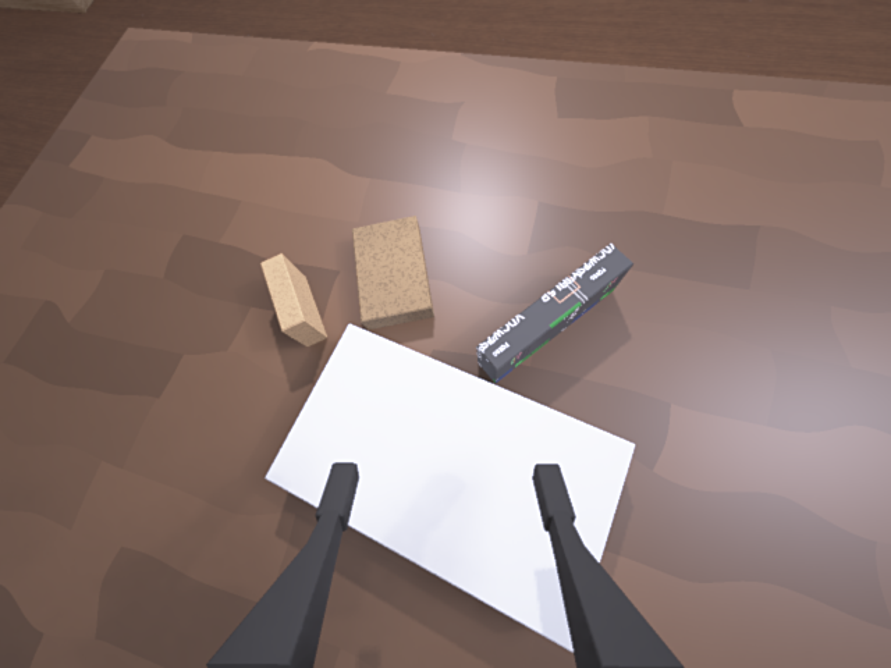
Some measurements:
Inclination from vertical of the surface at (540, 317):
90°
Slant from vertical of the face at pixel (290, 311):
89°
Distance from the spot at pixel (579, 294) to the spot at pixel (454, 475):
4.6 inches
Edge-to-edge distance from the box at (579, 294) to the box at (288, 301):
4.1 inches
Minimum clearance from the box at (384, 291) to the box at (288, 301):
1.1 inches
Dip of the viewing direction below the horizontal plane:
71°
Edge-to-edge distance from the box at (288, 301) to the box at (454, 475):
1.0 inches
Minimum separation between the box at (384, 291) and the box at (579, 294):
1.7 inches
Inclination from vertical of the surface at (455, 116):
90°
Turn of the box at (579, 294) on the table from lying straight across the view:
37°
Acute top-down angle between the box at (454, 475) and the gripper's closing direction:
24°
